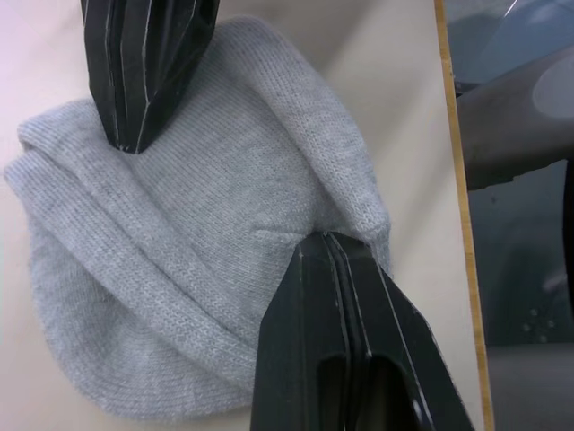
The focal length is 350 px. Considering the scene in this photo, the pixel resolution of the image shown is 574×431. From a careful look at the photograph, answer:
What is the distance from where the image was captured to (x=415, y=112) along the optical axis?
4.53 inches

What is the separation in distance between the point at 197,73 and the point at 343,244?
68 mm

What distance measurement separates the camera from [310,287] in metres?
0.067

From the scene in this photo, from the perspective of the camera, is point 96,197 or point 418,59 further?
point 418,59

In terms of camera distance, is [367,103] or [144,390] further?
[367,103]

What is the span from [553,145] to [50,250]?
335 millimetres

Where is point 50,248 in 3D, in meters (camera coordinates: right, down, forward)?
(-0.059, 0.008, 0.086)

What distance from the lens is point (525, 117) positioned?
29.0cm

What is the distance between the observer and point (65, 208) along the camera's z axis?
0.277 ft

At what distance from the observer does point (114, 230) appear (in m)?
0.084

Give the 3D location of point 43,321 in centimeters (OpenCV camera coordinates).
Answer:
(-5.7, 2.5, 8.1)

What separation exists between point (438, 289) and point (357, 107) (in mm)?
61

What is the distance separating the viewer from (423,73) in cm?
12.0

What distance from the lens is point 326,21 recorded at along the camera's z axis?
12.0cm

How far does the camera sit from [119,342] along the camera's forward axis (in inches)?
3.26

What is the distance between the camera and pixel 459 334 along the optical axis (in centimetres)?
9.5

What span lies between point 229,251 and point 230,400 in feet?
0.113

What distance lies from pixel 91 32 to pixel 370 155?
84 millimetres

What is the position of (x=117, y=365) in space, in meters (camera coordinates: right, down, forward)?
(-0.040, 0.035, 0.081)

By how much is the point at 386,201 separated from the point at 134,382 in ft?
0.262
